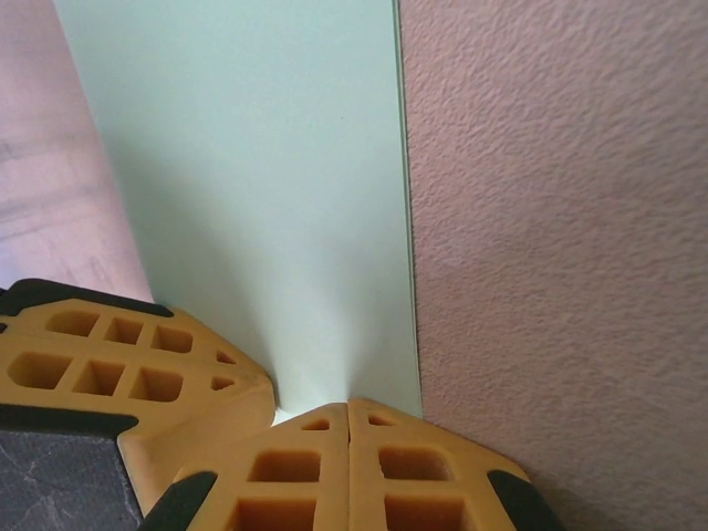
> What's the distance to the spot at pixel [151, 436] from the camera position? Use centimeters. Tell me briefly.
Roughly 8.6 cm from the viewpoint.
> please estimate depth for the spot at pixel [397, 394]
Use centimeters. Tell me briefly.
Roughly 8.0 cm.
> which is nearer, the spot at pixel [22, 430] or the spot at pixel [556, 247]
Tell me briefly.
Looks like the spot at pixel [556, 247].
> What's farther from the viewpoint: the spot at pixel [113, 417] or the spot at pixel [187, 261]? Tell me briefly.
My answer is the spot at pixel [187, 261].
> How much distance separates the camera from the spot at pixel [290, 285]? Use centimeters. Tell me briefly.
Depth: 9.2 cm.
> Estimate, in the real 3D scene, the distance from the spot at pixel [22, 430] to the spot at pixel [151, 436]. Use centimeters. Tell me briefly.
roughly 2.2 cm
